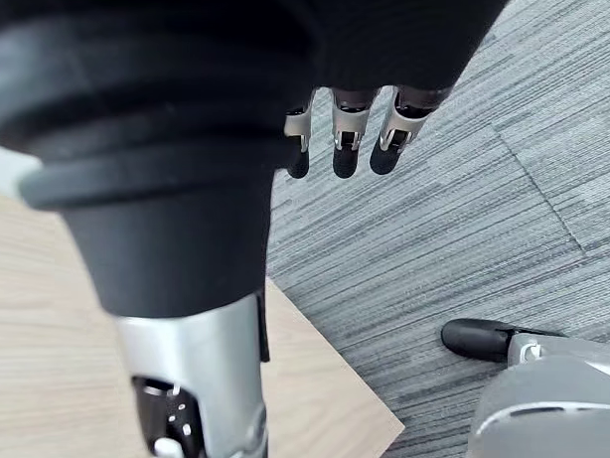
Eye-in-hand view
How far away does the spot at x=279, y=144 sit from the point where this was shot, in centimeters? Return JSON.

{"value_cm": 6.5}

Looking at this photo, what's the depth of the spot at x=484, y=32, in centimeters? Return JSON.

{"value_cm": 7.2}

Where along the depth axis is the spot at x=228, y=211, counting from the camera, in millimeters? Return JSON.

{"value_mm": 63}

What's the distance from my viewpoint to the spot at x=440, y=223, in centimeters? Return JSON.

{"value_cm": 62.6}

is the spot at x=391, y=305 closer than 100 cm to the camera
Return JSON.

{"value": true}

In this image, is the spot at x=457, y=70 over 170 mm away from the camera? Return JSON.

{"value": false}

